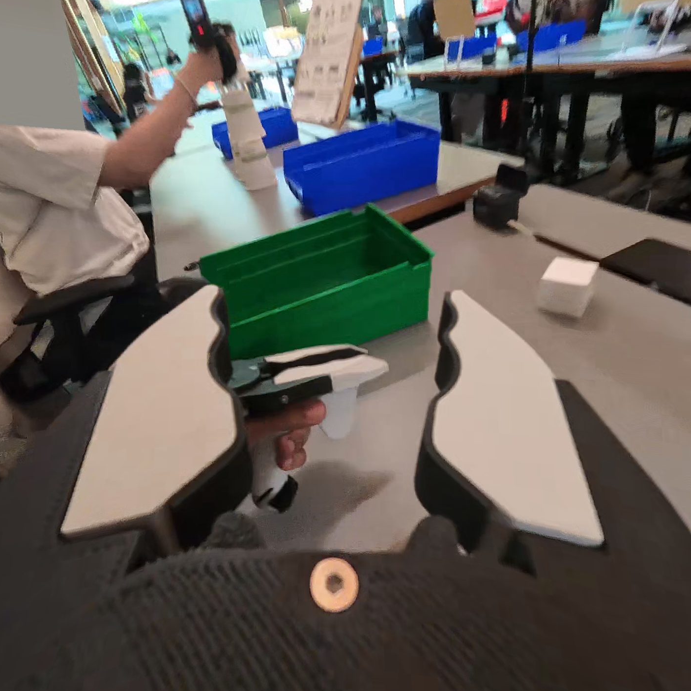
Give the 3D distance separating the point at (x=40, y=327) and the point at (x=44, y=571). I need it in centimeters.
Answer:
~124.6 cm
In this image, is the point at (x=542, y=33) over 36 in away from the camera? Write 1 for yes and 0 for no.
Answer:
1
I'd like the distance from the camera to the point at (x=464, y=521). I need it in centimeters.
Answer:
~7.3 cm
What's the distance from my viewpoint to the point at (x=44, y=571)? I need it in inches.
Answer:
~2.2 in
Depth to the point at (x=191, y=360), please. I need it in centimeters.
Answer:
~9.3 cm
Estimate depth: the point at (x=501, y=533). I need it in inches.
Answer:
~2.6 in
